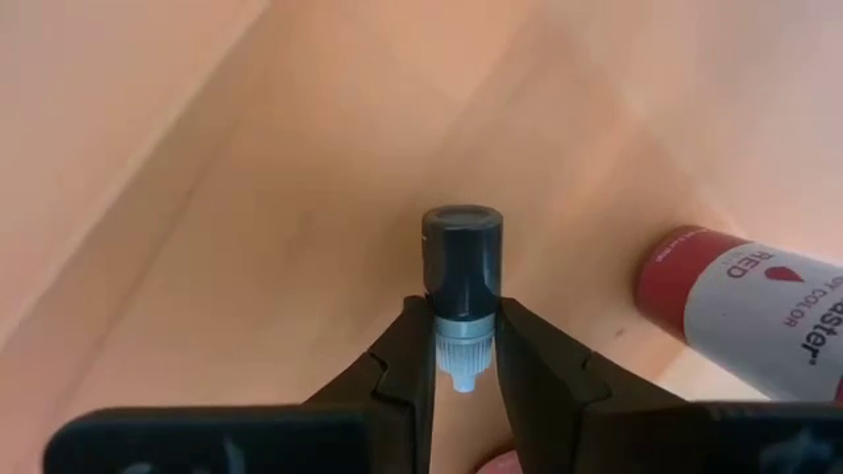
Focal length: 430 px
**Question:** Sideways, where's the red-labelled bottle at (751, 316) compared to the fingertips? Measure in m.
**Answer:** 0.070 meters to the right

